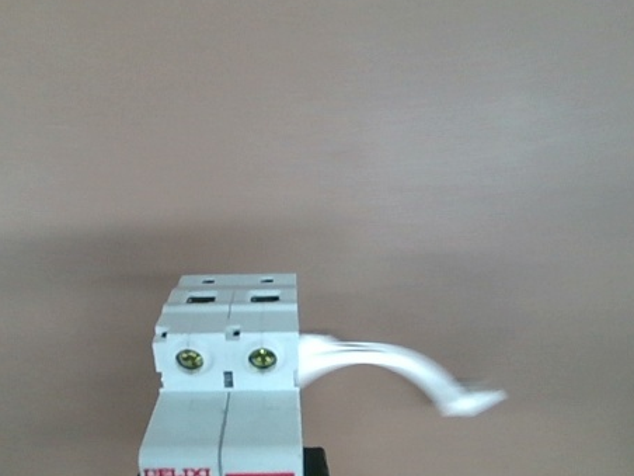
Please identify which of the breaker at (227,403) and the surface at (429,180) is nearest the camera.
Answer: the breaker at (227,403)
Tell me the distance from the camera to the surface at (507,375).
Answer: 29.3 centimeters
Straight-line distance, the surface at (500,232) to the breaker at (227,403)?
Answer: 20.0 centimeters
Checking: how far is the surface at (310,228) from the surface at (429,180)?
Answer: 6.5 centimeters
